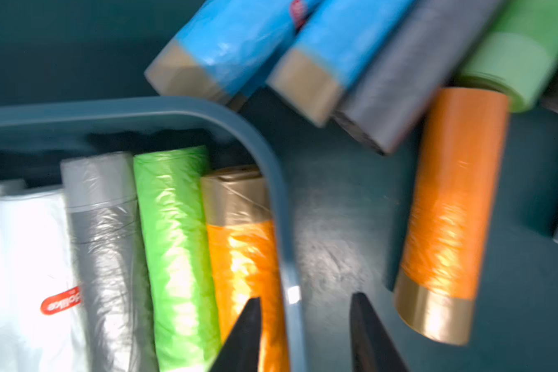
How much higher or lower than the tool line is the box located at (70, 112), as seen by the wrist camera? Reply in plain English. 48mm up relative to the gripper axis.
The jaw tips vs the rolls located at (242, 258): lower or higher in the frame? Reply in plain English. The jaw tips are lower in the frame.
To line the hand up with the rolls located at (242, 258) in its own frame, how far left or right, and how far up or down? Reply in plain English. Move 35mm left and 33mm down.
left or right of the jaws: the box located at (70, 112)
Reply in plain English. Going by the photo, left.
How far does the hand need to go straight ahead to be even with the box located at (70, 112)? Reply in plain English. 63mm.
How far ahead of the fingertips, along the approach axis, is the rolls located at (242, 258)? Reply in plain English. Around 60mm to go.
